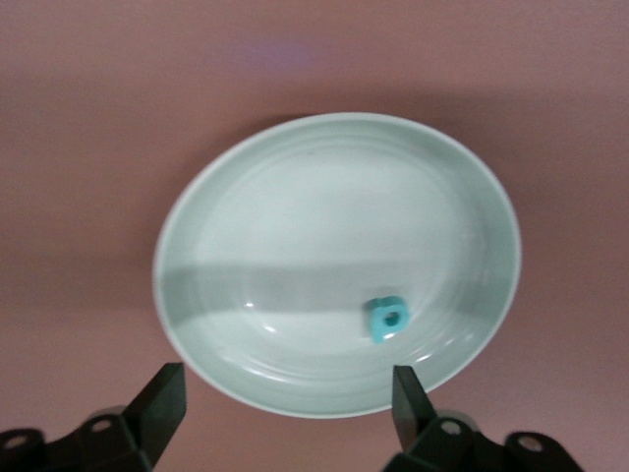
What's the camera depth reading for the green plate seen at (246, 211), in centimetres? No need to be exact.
The camera is 21 centimeters from the green plate seen at (246, 211).
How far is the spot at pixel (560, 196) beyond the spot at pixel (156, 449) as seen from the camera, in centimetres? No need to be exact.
by 9 centimeters
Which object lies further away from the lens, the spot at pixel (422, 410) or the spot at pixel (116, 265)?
The spot at pixel (116, 265).
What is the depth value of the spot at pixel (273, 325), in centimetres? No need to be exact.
24 centimeters, roughly.
